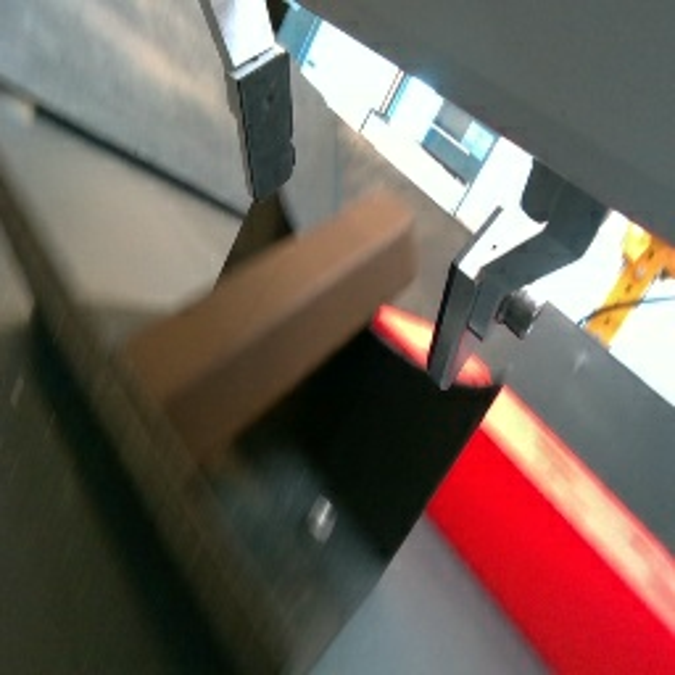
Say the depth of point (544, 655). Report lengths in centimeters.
Its depth is about 19.4 cm.

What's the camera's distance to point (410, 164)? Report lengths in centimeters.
Its depth is about 221.4 cm.

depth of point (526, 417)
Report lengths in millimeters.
Around 350 mm.

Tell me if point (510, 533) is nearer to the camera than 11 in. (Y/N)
Y

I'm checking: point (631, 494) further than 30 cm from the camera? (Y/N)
Y

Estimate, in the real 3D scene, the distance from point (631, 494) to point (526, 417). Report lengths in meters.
roughly 0.227 m

